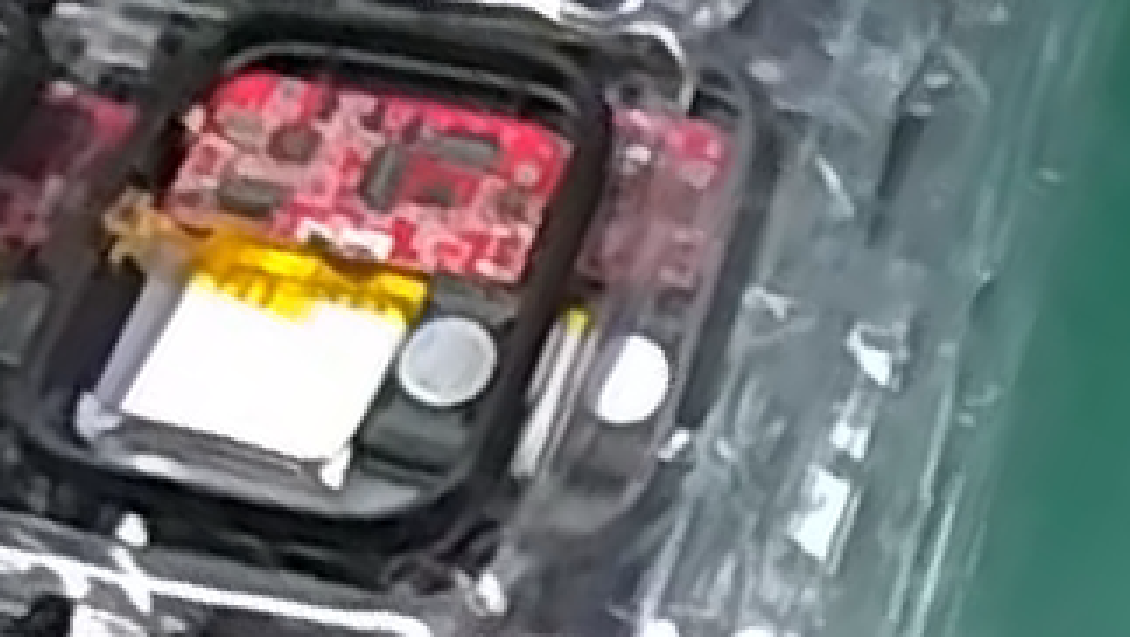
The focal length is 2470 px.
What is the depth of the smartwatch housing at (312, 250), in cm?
19.1
